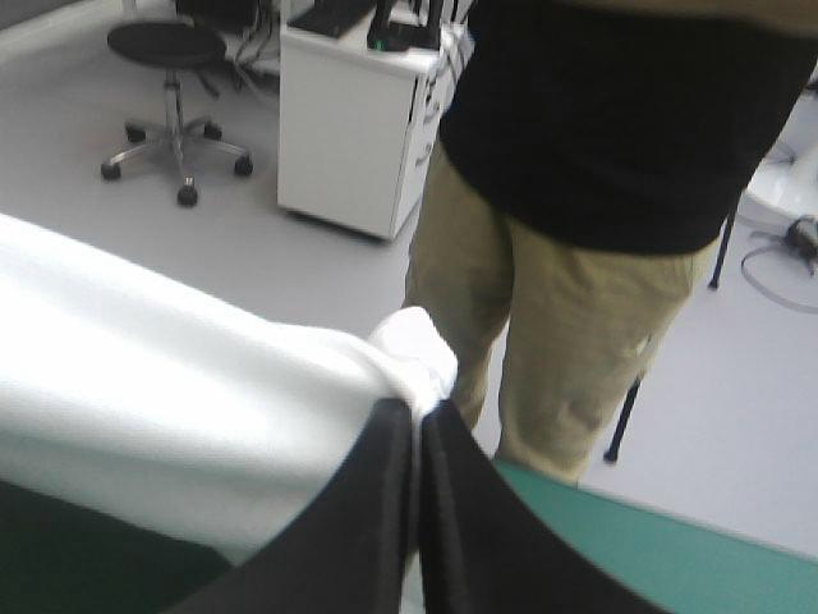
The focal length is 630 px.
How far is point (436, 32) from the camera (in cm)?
172.8
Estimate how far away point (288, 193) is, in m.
1.924
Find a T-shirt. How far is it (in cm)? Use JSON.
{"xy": [617, 131], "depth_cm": 51.4}
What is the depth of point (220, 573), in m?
0.378
